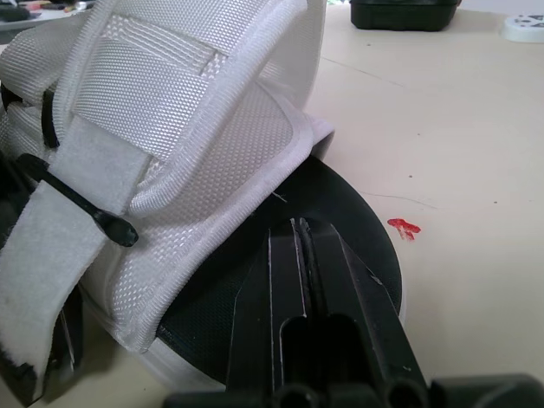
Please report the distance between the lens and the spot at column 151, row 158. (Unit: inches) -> 3.2
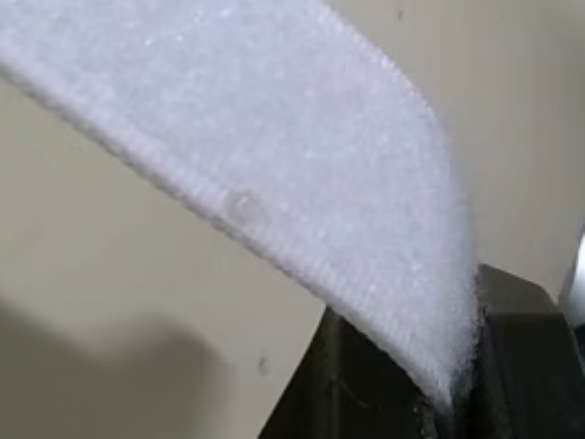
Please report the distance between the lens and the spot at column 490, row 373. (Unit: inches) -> 2.6
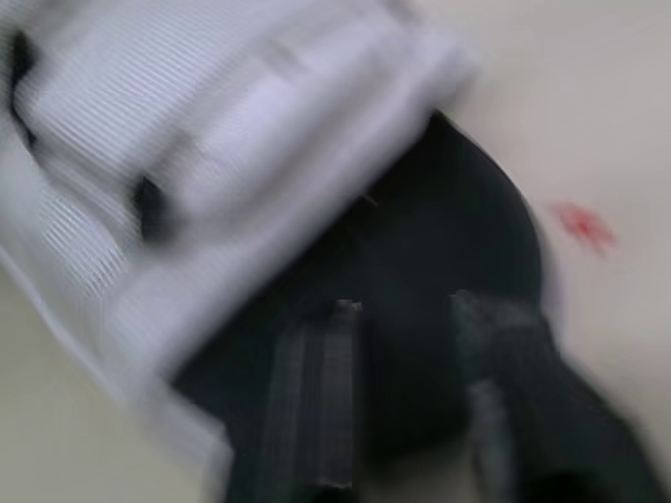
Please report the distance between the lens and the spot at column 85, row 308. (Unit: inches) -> 4.1
